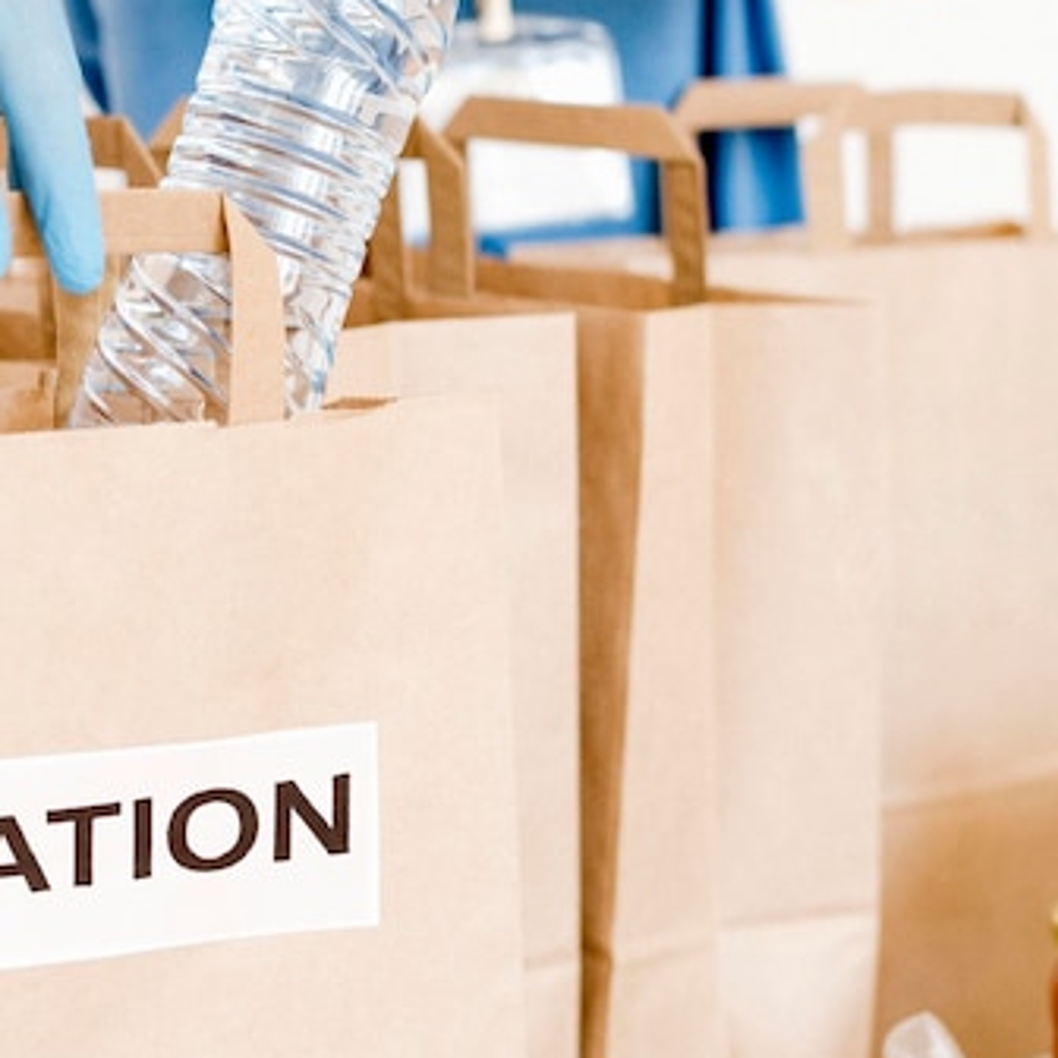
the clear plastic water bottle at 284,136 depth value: 128 cm.
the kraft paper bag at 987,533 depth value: 158 cm.
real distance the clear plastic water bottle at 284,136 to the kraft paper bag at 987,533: 44 cm.
